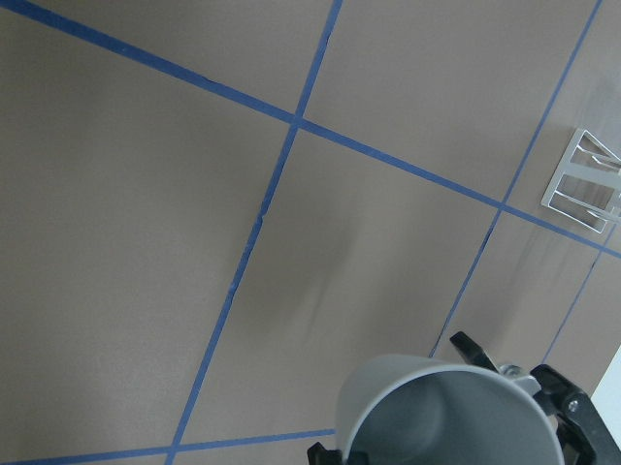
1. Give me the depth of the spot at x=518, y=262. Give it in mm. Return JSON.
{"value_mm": 771}
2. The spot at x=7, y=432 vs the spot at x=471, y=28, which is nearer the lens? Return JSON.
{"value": "spot at x=7, y=432"}
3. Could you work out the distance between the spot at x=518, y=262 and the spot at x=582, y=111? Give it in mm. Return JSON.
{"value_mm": 259}
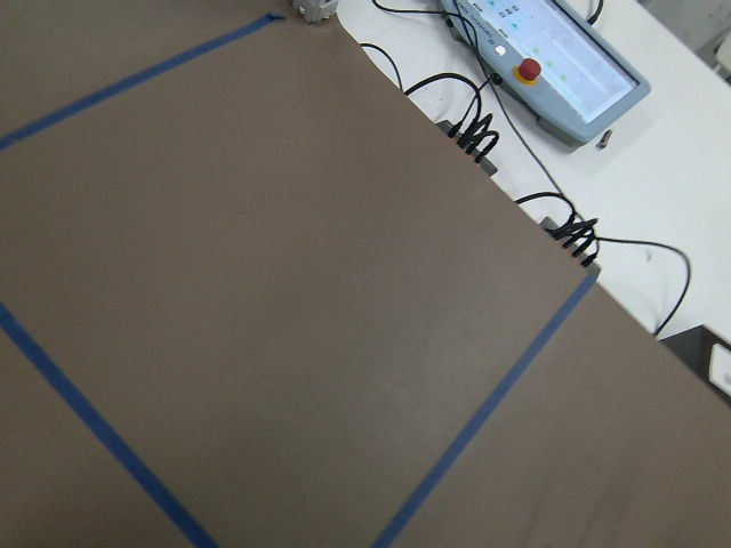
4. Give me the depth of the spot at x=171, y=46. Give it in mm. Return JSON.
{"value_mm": 473}
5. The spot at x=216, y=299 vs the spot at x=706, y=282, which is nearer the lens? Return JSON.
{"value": "spot at x=216, y=299"}
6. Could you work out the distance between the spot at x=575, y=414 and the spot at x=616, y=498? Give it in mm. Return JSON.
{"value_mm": 70}
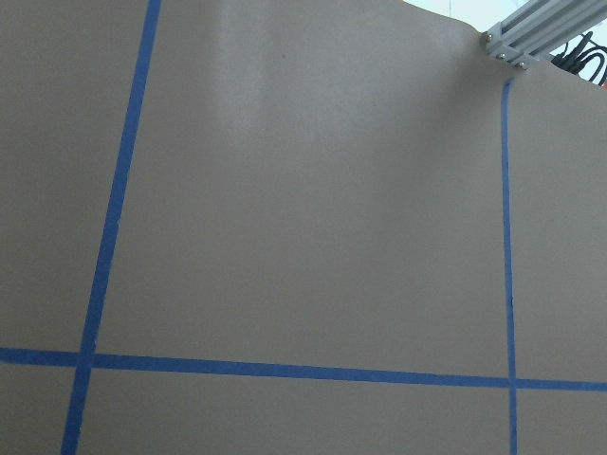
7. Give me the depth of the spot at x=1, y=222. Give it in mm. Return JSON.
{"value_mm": 304}
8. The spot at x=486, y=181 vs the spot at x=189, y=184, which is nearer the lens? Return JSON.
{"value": "spot at x=189, y=184"}
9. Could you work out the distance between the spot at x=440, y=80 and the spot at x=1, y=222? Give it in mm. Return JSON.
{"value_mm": 438}
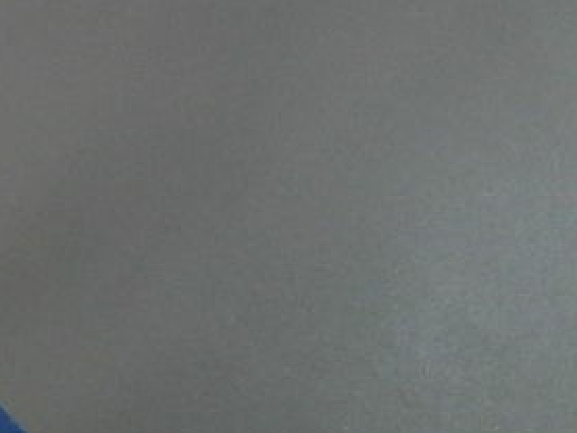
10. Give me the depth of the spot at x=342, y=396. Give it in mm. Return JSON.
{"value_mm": 366}
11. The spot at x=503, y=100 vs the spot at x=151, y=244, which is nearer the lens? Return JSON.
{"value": "spot at x=151, y=244"}
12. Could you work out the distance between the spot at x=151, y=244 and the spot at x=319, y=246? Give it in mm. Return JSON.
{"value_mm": 67}
